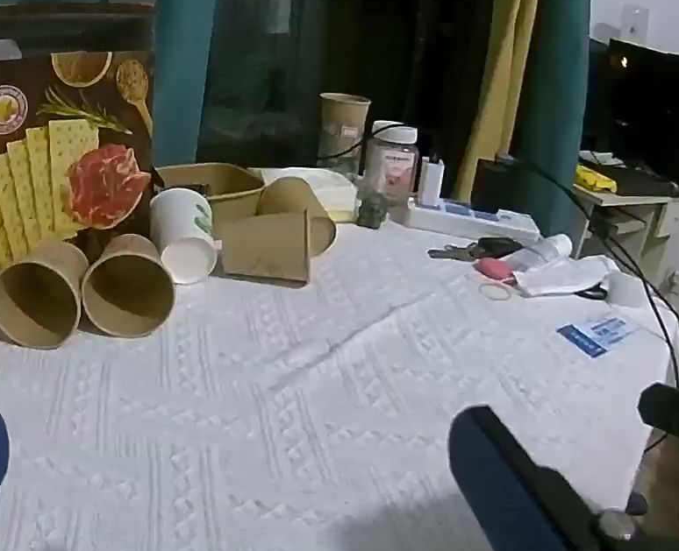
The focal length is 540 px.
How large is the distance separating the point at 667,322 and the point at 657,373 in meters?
0.138

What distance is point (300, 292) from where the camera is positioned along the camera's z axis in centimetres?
53.3

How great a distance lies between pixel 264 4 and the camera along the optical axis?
4.476ft

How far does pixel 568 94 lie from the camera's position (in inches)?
43.32

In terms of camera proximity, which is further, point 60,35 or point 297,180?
point 297,180

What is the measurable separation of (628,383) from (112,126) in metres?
0.547

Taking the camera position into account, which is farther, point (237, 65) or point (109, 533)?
point (237, 65)

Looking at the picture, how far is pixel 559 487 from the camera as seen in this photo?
8.3 centimetres

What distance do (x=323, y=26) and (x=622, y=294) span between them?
1.063 meters

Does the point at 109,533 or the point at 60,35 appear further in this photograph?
the point at 60,35

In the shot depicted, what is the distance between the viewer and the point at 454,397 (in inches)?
16.50

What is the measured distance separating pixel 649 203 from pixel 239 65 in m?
1.348

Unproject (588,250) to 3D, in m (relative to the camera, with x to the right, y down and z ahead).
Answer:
(0.705, -0.061, 1.400)

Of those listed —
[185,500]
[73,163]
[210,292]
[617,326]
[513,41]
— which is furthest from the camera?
[513,41]

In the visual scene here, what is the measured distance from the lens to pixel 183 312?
0.464 meters

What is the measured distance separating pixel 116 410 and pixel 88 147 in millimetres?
239

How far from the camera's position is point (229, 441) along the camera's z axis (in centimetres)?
33.5

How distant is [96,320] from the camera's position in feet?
1.326

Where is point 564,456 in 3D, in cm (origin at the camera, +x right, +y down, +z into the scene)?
(17.7, 13.6, 37.0)

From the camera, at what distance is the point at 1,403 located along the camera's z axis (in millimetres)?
310

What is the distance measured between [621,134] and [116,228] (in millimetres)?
1859

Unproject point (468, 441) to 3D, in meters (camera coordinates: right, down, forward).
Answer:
(0.027, 0.033, 0.104)

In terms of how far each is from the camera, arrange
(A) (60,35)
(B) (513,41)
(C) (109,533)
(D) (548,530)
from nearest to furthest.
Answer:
(D) (548,530)
(C) (109,533)
(A) (60,35)
(B) (513,41)
